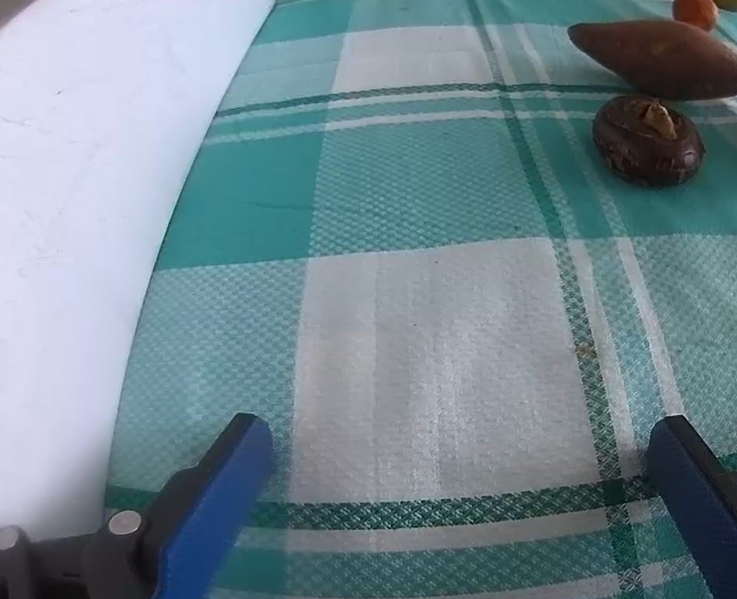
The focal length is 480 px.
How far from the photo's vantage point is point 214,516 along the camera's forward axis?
8.5cm

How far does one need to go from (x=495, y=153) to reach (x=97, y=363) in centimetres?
15.3

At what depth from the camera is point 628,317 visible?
4.85 inches

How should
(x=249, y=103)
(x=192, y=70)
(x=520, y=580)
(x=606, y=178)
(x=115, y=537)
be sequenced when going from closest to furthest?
(x=115, y=537), (x=520, y=580), (x=606, y=178), (x=192, y=70), (x=249, y=103)

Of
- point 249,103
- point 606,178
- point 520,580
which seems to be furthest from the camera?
point 249,103

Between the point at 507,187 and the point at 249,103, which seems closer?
the point at 507,187

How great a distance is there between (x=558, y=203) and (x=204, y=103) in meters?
0.163

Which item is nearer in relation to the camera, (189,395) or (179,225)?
(189,395)

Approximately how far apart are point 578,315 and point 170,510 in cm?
11.2

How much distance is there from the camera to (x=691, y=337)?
115mm

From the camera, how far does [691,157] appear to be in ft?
0.454

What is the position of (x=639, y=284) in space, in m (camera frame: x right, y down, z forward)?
(0.080, -0.004, 0.128)

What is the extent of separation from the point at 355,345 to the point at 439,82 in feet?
0.457

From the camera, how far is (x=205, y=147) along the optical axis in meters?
0.202

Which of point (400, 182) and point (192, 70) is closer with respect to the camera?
point (400, 182)

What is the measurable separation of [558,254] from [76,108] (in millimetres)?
151

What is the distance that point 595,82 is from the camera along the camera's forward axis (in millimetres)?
196

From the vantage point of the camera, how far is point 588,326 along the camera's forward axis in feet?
0.407

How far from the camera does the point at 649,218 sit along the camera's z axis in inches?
5.61

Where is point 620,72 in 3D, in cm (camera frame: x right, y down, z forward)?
(11.4, -10.7, 18.7)

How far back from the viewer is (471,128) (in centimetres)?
18.3

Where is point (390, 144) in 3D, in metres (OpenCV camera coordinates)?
(0.007, -0.060, 0.183)

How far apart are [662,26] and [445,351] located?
18.2 centimetres
